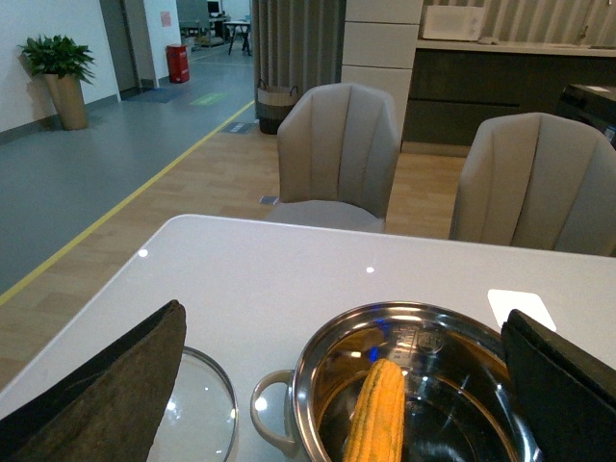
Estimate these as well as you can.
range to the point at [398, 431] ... 30.3 cm
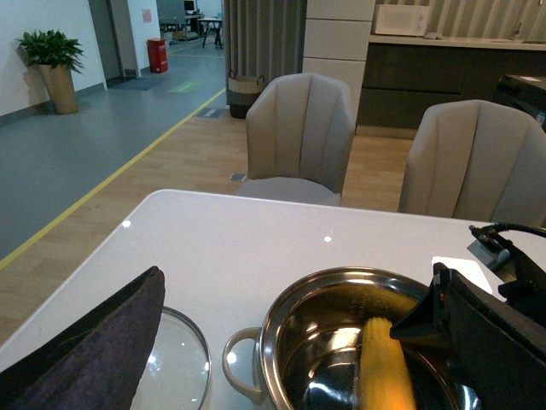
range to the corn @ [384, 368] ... 35.9 cm
